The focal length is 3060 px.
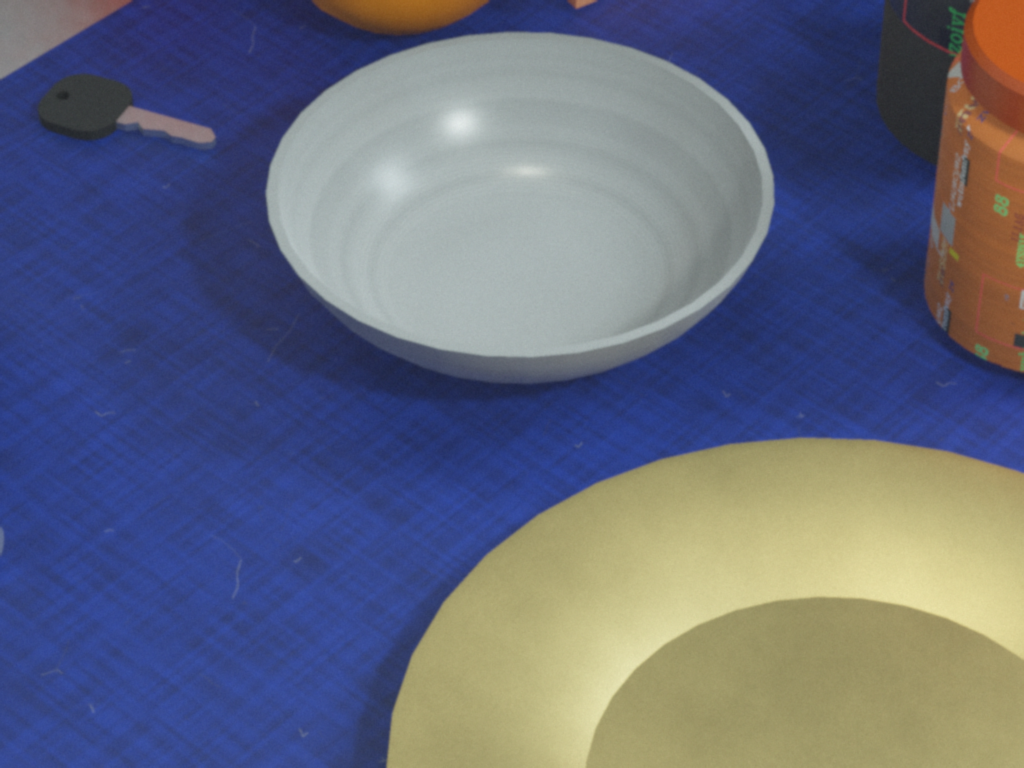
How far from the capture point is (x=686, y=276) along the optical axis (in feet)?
2.726

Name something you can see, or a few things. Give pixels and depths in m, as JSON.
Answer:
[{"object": "bowl", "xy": [520, 204], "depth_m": 0.863}]

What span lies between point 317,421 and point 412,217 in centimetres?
8.0

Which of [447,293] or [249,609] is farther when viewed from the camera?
[447,293]

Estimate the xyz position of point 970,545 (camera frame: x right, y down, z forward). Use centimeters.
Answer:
(11.3, 4.0, 75.6)

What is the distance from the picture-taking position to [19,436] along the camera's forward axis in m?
0.802

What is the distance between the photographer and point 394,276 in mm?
841

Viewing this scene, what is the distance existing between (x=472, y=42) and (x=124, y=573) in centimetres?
19.5

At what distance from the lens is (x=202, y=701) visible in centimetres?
73.5

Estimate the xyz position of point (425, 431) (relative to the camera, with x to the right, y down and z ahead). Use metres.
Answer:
(-0.023, 0.012, 0.802)

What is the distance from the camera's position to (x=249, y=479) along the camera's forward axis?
2.590 ft

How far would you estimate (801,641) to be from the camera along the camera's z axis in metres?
0.742

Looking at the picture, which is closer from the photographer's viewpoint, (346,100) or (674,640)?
(674,640)

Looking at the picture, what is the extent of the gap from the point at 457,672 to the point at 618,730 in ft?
0.133

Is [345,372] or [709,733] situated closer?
[709,733]

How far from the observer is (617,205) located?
2.820ft

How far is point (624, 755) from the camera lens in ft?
2.351

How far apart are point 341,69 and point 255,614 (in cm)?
22.1
